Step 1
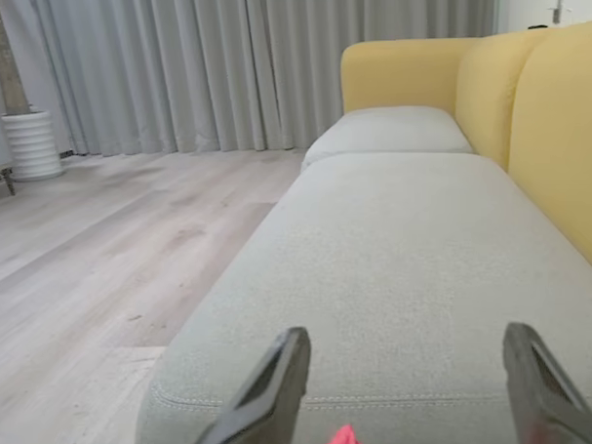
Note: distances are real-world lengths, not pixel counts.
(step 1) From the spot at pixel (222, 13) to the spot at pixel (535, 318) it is 346.0 cm.
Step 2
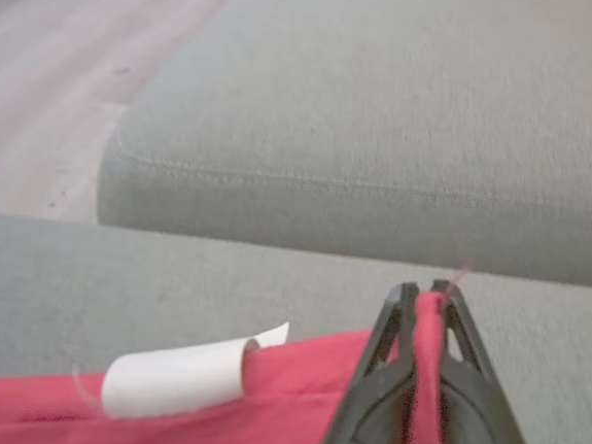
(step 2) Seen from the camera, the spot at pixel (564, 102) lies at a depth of 43.4 cm.
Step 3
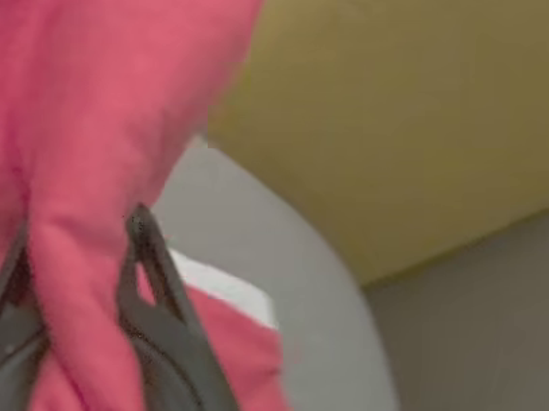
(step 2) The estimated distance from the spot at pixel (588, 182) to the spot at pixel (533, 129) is 6.7 cm.
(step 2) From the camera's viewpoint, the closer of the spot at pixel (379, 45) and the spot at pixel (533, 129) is the spot at pixel (533, 129).
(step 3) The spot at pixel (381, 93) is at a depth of 49.3 cm.
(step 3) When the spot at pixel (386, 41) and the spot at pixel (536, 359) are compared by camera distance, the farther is the spot at pixel (536, 359).
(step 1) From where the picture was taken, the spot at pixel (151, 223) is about 219.8 cm away.
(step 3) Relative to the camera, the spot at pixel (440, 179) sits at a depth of 57.4 cm.
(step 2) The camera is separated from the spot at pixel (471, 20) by 55.1 cm.
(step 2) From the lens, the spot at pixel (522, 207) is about 37.5 cm away.
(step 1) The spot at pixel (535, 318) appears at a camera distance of 47.2 cm.
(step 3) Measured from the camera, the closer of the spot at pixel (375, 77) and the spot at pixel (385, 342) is the spot at pixel (375, 77).
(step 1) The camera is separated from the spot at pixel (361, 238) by 71.9 cm.
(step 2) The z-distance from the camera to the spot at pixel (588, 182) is 37.2 cm.
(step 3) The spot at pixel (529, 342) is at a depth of 57.4 cm.
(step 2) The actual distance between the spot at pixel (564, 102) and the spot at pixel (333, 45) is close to 22.9 cm.
